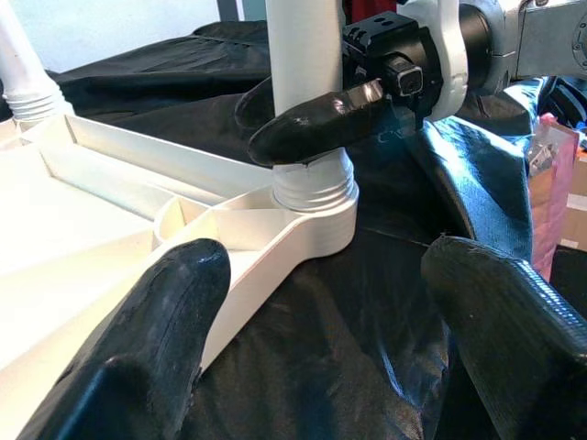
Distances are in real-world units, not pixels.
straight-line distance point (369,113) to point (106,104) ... 32.5 centimeters
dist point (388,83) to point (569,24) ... 9.0 centimeters
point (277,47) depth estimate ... 17.0 centimeters
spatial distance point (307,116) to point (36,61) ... 27.3 centimeters
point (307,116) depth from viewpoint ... 16.4 centimeters
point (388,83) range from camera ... 16.7 centimeters
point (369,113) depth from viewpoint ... 16.8 centimeters
